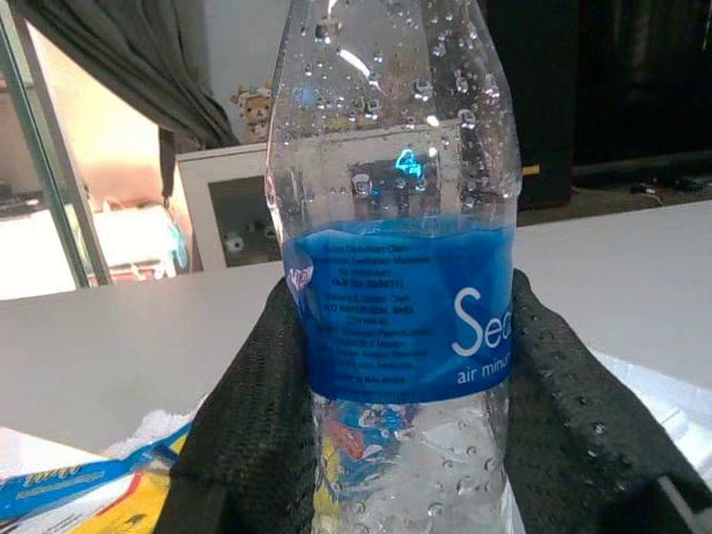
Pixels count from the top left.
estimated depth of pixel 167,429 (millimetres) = 290
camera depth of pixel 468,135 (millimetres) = 74
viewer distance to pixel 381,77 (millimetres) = 75
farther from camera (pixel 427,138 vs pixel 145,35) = pixel 145,35
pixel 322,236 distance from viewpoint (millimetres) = 71
